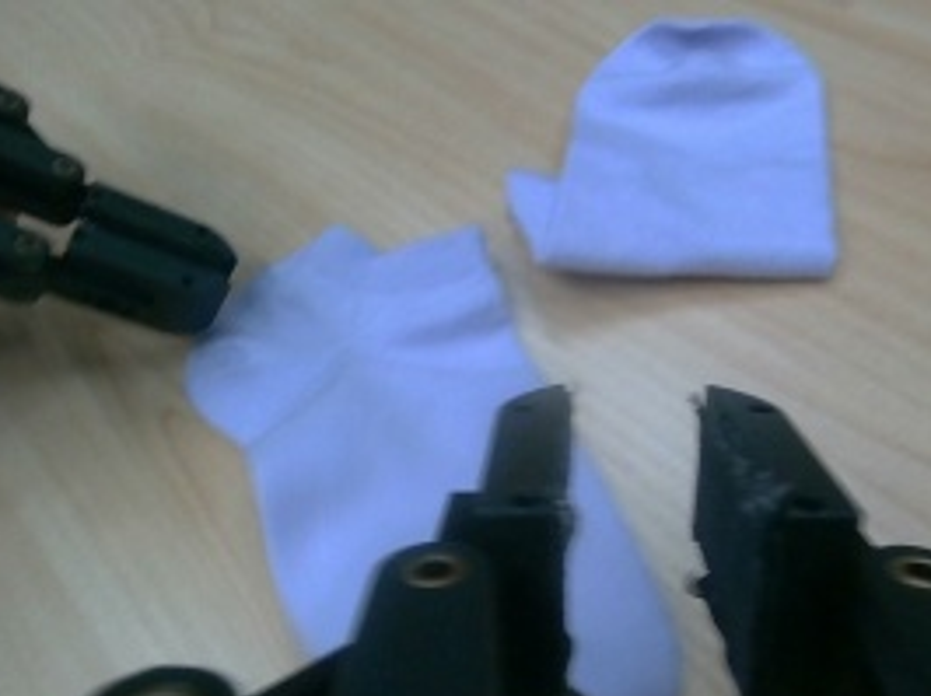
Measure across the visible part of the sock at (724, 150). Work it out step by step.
Actual span ~ 8.4 cm
Opposite edges: (568, 150), (827, 150)
Span in pixels = 827 - 568 = 259 px
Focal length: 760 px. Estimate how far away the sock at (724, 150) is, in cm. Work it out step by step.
Depth = focal length * actual span / span in pixels = 760 * 8.4 / 259 = 24.6 cm
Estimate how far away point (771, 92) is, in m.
0.261
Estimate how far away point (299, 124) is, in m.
0.292
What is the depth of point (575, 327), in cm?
22.3
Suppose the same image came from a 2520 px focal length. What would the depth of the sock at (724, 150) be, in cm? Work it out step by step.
Depth = focal length * actual span / span in pixels = 2520 * 8.4 / 259 = 81.7 cm
